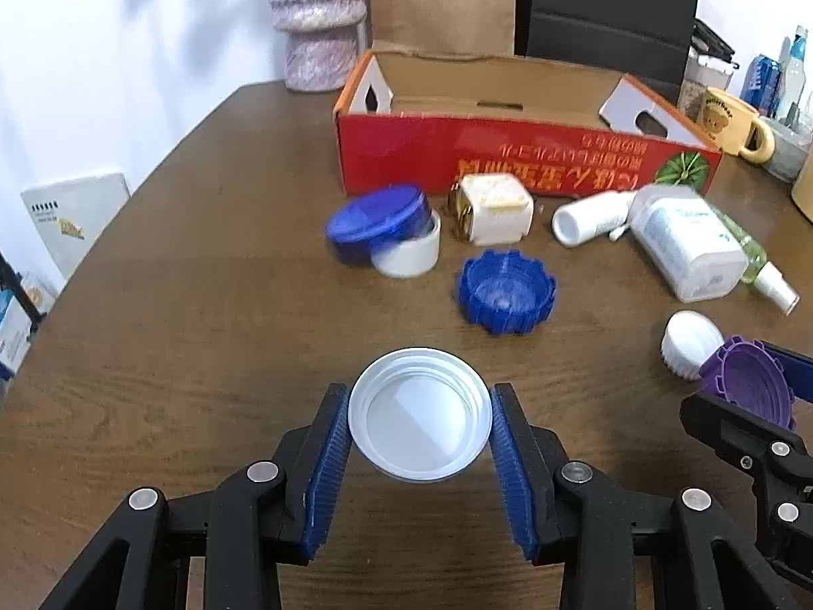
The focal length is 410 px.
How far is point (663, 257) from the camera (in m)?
0.246
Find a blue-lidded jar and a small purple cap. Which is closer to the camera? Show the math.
Blue-lidded jar: pixel (397, 213), depth ≈ 23.3 cm
Small purple cap: pixel (740, 374), depth ≈ 13.5 cm
Comparison: 13.5 < 23.3
Answer: small purple cap
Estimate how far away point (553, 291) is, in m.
0.215
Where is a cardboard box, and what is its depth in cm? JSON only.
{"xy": [419, 119], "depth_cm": 26.6}
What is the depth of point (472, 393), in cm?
11.4
